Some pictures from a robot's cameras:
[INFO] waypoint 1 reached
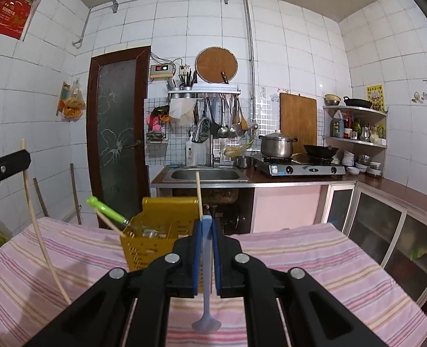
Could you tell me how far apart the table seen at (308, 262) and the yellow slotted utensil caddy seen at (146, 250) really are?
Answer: 0.35 meters
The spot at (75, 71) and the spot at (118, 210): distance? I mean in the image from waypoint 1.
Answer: 1.58 meters
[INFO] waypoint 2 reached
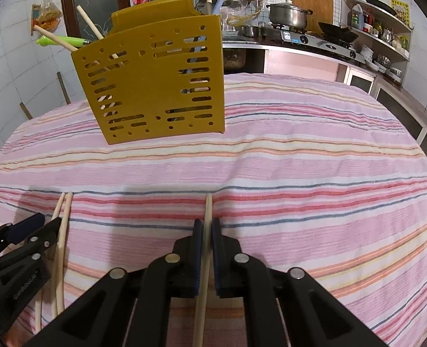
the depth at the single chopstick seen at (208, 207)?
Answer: 0.13 meters
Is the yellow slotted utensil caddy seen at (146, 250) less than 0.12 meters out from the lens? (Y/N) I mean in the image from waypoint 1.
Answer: N
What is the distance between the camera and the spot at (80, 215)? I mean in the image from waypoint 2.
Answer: 0.13 meters
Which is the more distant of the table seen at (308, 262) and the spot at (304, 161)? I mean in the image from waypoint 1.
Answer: The spot at (304, 161)
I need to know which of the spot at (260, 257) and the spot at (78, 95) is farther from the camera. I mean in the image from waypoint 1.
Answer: The spot at (78, 95)
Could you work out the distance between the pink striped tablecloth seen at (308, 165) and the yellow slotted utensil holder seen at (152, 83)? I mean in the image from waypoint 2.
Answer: 0.17 meters
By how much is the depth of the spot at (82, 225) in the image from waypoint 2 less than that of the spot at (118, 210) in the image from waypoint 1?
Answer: 1.52 meters
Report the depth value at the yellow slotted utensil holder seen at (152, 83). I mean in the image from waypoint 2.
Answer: 0.15 meters
